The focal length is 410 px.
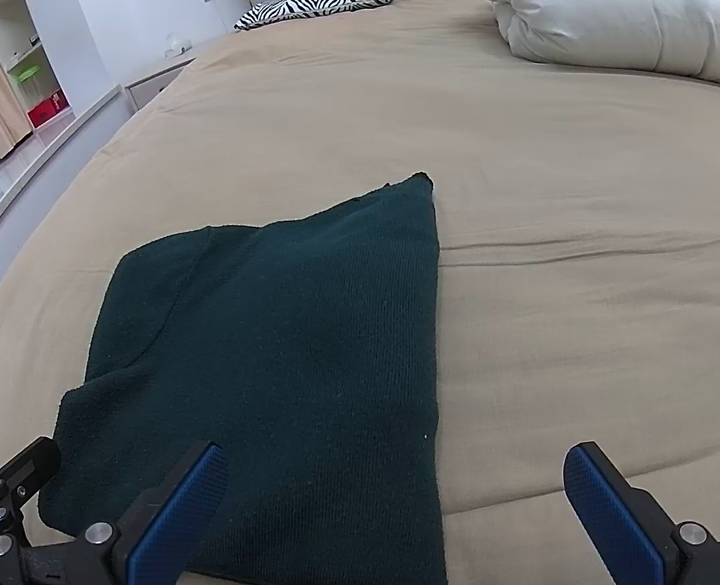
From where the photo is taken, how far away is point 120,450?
0.231m

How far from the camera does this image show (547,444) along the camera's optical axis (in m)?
0.192

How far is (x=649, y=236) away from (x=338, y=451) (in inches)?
11.20

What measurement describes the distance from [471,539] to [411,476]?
0.046 metres

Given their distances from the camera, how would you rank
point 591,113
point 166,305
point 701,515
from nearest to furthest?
1. point 701,515
2. point 166,305
3. point 591,113

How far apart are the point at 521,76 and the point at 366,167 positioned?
0.307 m

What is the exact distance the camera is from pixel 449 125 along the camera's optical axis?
0.416 m

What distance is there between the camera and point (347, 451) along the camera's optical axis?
21.2 centimetres

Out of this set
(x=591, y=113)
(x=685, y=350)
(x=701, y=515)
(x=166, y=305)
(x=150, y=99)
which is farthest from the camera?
(x=150, y=99)

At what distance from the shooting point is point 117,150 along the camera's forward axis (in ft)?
2.021

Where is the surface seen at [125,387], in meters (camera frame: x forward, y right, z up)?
(0.260, -0.172, -0.064)

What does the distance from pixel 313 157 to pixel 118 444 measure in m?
0.322

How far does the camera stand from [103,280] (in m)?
0.355

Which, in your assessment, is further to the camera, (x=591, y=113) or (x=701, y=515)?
(x=591, y=113)

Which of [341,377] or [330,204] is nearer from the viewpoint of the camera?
[341,377]

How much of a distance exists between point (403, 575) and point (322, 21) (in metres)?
1.286

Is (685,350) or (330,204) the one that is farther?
(330,204)

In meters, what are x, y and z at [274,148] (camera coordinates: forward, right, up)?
(0.448, -0.100, 0.166)

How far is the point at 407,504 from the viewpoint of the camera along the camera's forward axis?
0.187m

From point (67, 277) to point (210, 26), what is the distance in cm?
197.0

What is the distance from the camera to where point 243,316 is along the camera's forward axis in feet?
0.941

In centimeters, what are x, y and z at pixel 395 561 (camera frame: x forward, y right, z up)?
(16.7, 1.5, -12.8)

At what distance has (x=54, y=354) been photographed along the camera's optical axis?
0.996 ft
